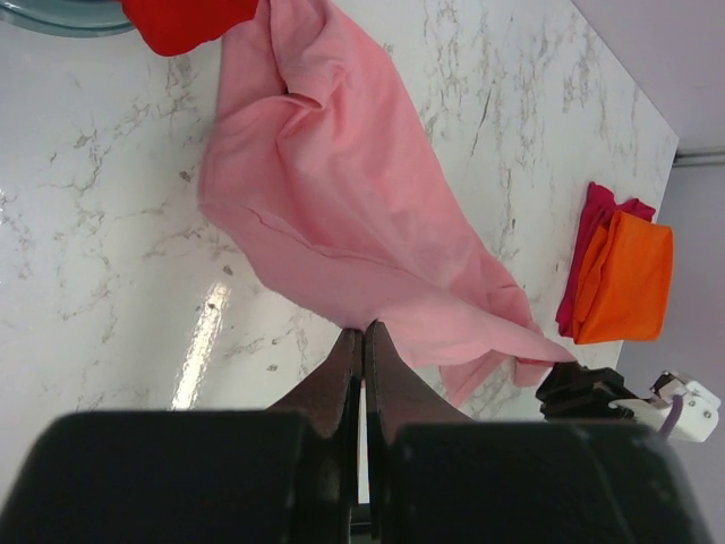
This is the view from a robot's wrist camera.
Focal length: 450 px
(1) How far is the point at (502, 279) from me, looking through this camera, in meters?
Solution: 0.523 meters
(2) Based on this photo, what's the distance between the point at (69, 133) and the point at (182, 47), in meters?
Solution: 0.119 meters
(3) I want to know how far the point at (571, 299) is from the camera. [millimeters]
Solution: 680 millimeters
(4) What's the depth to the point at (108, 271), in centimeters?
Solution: 33.3 centimeters
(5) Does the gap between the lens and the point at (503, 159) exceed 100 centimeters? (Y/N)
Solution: N
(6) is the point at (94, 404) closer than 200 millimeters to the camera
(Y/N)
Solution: N
